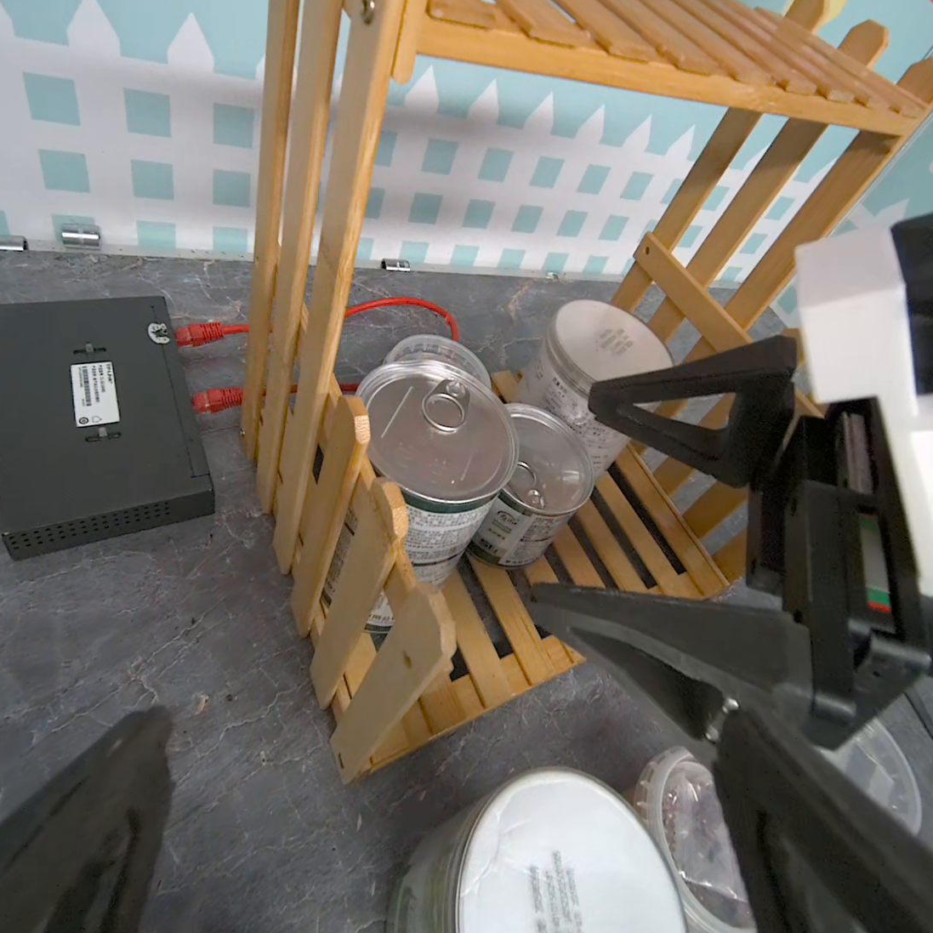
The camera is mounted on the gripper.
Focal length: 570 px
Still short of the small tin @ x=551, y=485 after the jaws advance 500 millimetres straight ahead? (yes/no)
No
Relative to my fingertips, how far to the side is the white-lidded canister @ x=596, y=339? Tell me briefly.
101 millimetres to the right, more or less.
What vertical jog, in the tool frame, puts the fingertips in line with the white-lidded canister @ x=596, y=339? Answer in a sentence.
You'd move 31 millimetres down.
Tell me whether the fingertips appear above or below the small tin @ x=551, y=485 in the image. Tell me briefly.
In the image, the fingertips are below the small tin @ x=551, y=485.
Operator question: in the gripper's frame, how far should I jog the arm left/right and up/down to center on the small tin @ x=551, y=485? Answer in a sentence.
The sideways and vertical offset from the gripper's axis to the small tin @ x=551, y=485 is 66 millimetres to the right and 90 millimetres down.
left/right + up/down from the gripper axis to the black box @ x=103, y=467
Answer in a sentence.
It's 182 millimetres to the left and 71 millimetres down in the gripper's frame.
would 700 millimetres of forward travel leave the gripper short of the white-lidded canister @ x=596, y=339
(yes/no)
No
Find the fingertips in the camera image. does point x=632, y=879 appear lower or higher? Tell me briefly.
In the camera image, point x=632, y=879 appears lower than the fingertips.
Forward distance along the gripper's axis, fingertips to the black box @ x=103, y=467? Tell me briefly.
205 millimetres ahead.
